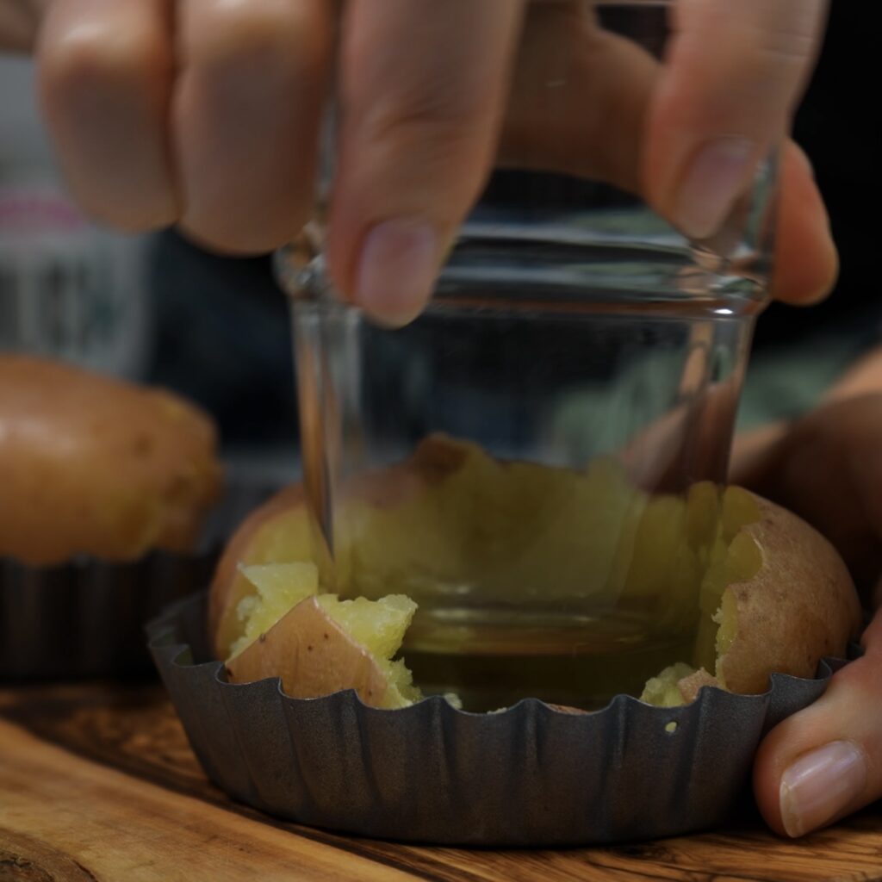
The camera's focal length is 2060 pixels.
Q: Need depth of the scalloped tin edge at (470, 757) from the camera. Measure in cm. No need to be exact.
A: 28cm
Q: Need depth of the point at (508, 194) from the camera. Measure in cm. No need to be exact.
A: 28cm
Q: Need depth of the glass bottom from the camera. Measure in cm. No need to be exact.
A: 29cm
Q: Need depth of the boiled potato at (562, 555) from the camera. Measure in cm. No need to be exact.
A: 29cm
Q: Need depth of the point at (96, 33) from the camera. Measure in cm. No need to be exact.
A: 25cm
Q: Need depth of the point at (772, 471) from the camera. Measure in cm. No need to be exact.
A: 36cm
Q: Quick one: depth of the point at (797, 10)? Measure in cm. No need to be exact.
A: 25cm
